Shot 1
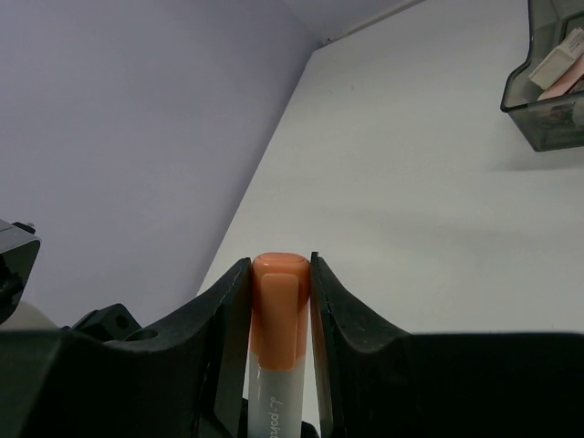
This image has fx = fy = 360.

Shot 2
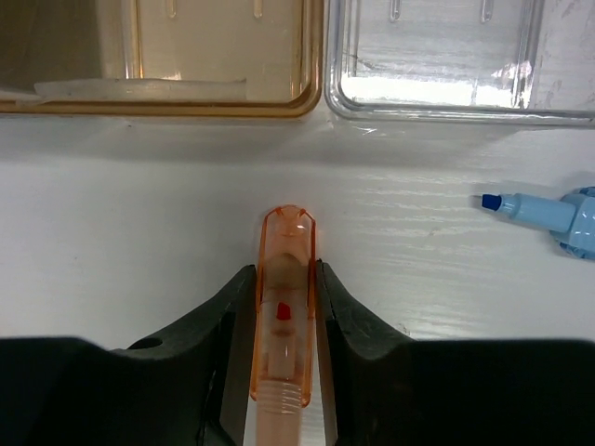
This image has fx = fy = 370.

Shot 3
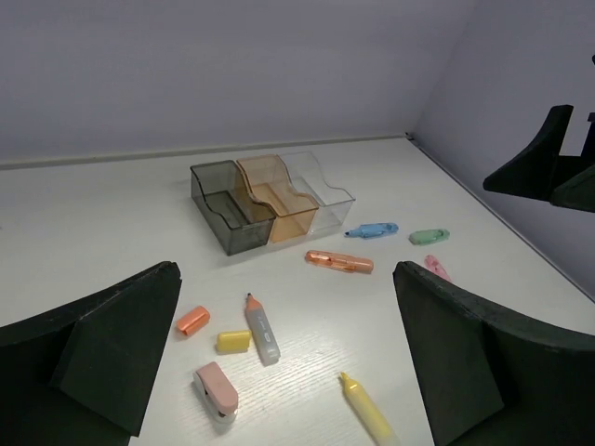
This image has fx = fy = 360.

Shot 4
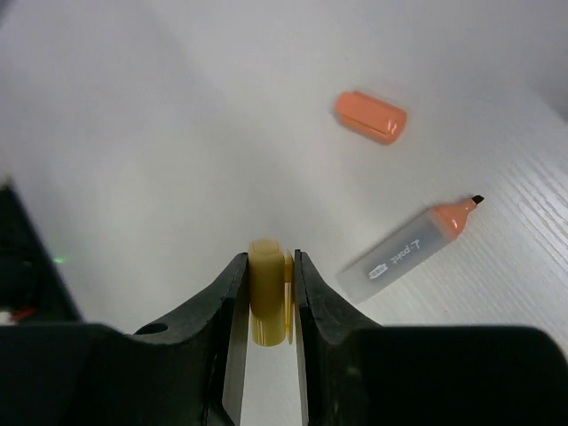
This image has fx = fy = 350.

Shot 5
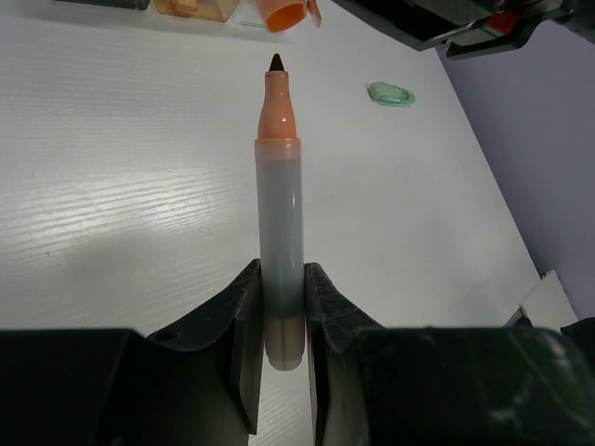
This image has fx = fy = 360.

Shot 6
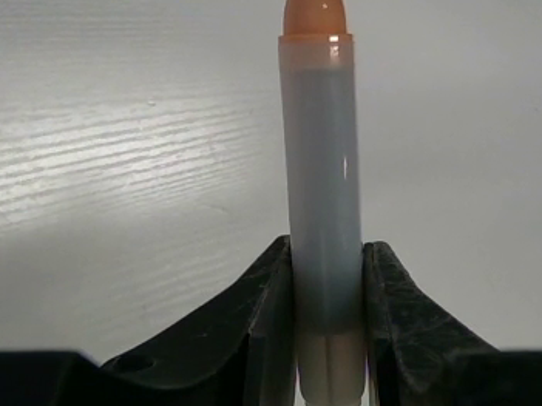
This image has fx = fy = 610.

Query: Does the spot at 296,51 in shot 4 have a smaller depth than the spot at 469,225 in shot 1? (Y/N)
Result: Y.
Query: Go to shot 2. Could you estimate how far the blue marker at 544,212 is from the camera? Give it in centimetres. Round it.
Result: ~13 centimeters.
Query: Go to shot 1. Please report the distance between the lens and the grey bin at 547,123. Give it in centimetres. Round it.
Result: ~26 centimeters.
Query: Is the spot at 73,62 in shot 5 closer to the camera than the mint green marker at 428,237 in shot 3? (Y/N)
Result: Y.
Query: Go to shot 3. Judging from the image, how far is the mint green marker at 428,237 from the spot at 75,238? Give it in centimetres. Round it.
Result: ~60 centimeters.
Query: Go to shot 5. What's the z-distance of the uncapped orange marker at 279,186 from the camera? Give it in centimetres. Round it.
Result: ~11 centimeters.
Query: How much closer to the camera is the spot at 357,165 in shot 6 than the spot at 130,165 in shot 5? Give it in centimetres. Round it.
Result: 13 centimeters.
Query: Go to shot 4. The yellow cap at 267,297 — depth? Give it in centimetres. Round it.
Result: ~10 centimeters.
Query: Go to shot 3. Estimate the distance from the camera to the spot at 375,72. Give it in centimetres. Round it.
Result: ~86 centimeters.
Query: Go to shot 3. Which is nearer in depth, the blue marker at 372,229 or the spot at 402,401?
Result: The spot at 402,401.
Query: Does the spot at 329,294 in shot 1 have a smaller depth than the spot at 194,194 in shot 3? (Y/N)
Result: Y.
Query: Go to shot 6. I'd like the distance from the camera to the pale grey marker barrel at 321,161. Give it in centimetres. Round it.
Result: ~11 centimeters.
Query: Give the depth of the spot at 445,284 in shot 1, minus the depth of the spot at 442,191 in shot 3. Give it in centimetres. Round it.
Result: -55 centimeters.
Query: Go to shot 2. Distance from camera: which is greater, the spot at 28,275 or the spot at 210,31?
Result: The spot at 28,275.
